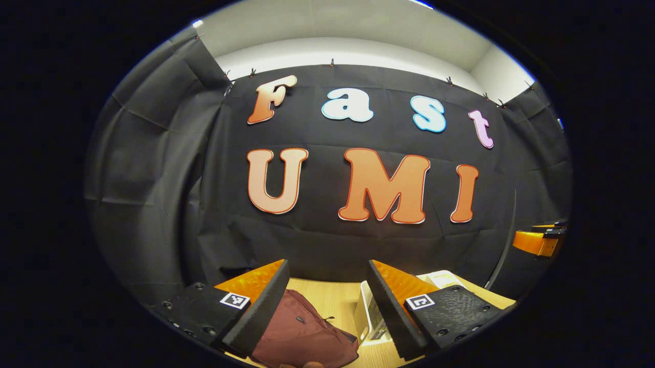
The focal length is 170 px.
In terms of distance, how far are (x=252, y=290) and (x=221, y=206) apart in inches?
31.25

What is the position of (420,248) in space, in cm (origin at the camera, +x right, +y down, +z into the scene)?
(39.6, 29.5, 56.8)

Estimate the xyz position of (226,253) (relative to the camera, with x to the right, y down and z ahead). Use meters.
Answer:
(-0.498, 0.373, 0.638)

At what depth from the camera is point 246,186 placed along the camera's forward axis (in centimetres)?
69.6

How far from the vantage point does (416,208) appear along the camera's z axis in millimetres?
573

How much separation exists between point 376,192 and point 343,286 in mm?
520

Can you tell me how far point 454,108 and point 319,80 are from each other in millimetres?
732

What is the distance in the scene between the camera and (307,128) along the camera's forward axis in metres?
0.657

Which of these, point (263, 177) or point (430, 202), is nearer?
point (430, 202)

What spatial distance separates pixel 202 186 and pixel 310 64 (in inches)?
38.03

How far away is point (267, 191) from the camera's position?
0.675m

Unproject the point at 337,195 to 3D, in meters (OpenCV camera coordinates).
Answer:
(0.043, 0.037, 0.631)

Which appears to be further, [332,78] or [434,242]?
[332,78]

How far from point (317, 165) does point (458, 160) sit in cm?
63.9

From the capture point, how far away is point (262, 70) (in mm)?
729

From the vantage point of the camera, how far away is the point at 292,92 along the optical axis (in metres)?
0.682

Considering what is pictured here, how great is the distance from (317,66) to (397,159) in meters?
0.732

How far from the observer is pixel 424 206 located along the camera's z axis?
57.0 centimetres

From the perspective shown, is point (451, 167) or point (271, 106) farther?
point (271, 106)

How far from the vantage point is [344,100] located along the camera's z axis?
2.126ft

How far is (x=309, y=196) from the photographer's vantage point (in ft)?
2.123
